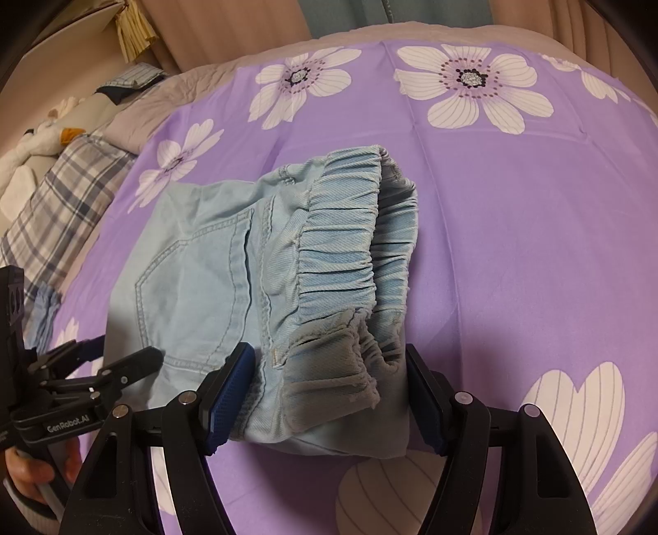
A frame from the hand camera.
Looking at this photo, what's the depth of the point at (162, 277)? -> 16.9 centimeters
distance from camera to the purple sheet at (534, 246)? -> 12.2 centimeters
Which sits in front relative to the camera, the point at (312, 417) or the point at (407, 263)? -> the point at (312, 417)
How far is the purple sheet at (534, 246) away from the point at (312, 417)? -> 15.9 centimeters
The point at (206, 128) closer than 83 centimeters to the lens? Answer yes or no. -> yes
